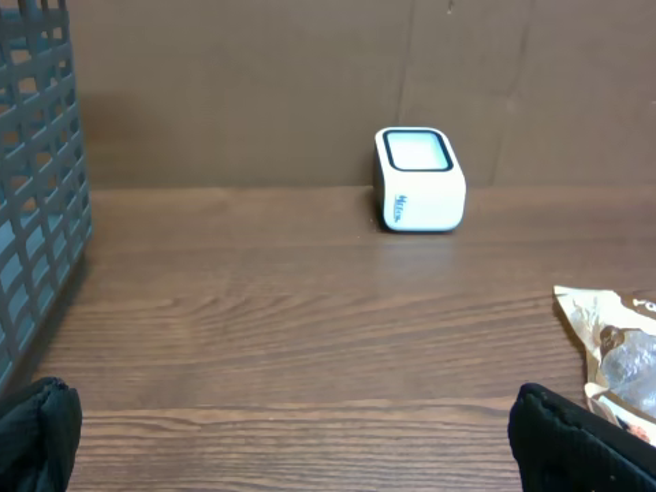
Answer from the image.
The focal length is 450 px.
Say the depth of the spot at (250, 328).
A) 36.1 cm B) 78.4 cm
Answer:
A) 36.1 cm
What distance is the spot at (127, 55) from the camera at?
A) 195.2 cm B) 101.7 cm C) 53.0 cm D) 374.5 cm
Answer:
C) 53.0 cm
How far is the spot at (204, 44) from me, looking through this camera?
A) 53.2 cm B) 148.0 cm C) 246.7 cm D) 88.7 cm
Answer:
A) 53.2 cm
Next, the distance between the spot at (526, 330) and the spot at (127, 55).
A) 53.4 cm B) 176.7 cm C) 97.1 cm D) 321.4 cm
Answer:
A) 53.4 cm
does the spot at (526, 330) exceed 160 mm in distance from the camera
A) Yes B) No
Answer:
A) Yes
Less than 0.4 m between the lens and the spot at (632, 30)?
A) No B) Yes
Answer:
A) No
